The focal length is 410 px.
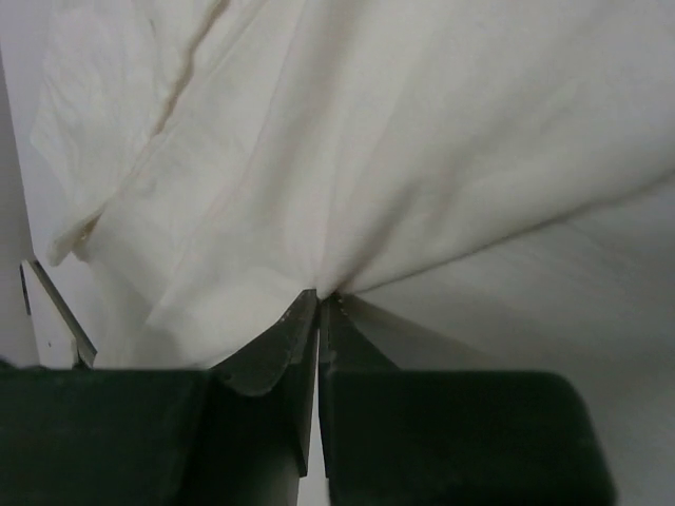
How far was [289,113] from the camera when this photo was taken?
0.457ft

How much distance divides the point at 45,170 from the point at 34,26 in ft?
0.406

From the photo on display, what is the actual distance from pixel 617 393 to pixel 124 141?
26.2cm

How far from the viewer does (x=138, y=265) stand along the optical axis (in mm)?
269

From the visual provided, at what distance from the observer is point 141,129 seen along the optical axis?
22.4cm

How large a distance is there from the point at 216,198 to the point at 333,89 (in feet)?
0.275

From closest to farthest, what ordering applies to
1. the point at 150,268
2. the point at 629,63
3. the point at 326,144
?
the point at 629,63 < the point at 326,144 < the point at 150,268

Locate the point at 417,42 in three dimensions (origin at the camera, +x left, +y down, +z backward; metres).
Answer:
(-0.021, -0.057, -0.108)

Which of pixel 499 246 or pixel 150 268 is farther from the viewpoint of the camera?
pixel 150 268

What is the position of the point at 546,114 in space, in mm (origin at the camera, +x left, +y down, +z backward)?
(-47, -33, -93)

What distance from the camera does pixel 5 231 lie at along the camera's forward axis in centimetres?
52.0

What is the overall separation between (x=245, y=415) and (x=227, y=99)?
6.17 inches

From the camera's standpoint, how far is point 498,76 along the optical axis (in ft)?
0.312

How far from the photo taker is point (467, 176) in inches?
4.23

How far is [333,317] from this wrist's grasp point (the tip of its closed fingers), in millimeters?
34

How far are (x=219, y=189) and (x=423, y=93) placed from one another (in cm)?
10.9

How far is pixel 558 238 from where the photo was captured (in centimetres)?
9.7

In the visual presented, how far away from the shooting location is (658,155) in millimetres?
80

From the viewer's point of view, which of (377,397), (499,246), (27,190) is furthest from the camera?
(27,190)

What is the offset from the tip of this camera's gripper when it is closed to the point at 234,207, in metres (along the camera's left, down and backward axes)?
(0.037, -0.038, -0.022)

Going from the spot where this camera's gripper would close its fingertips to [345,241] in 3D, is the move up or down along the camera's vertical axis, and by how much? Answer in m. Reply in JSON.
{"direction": "up", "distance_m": 0.022}

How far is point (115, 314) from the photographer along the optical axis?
325 mm

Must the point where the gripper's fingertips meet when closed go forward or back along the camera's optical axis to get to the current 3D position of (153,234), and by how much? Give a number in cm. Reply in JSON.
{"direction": "forward", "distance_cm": 9.2}

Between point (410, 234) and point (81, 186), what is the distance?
11.42 inches

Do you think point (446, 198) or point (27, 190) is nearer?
point (446, 198)

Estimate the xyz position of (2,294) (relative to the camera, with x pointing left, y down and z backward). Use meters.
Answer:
(0.478, 0.050, -0.581)

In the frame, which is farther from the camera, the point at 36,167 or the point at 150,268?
the point at 36,167
